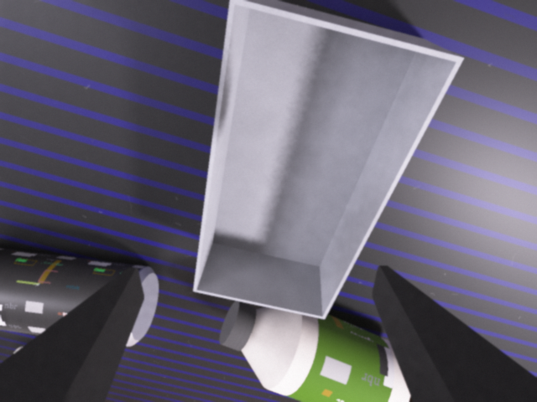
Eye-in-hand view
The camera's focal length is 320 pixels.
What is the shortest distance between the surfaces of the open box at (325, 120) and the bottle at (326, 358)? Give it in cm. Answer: 2.1 cm
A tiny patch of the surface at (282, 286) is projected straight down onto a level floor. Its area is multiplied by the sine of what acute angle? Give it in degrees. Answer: 0°
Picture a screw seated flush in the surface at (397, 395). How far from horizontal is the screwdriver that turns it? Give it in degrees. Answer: 43°
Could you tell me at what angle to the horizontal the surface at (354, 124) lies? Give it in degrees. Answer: 0°
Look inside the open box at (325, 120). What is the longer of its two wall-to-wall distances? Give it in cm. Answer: 14.4 cm
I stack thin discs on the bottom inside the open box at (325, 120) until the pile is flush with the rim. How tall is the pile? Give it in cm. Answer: 4.1 cm
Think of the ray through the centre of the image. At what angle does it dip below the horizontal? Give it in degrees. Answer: 55°
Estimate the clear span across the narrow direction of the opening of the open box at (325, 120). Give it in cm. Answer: 7.6 cm
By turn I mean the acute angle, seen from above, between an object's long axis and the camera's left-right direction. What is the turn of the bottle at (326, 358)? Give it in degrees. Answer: 28°
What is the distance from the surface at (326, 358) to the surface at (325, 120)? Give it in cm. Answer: 14.8 cm
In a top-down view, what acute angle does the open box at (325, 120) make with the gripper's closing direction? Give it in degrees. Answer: 79°
